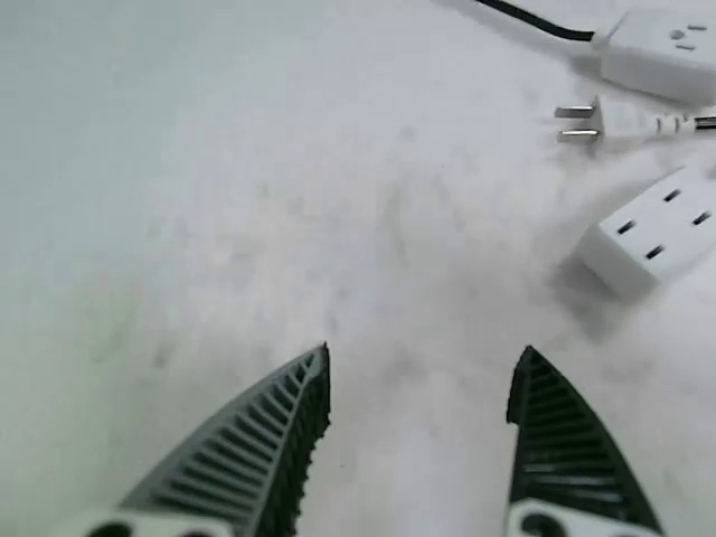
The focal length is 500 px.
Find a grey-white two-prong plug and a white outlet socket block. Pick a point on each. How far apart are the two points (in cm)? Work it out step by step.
Grey-white two-prong plug: at (612, 123), depth ≈ 21.4 cm
White outlet socket block: at (655, 237), depth ≈ 17.7 cm
Difference across the image ≈ 5.0 cm
Depth difference = 21.4 - 17.7 = 3.7 cm
Total distance = sqrt(difference across the image^2 + depth difference^2) = sqrt(5.0^2 + 3.7^2) = 6.2 cm
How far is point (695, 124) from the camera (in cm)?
21.1
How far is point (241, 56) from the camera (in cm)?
28.9
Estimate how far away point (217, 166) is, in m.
0.252
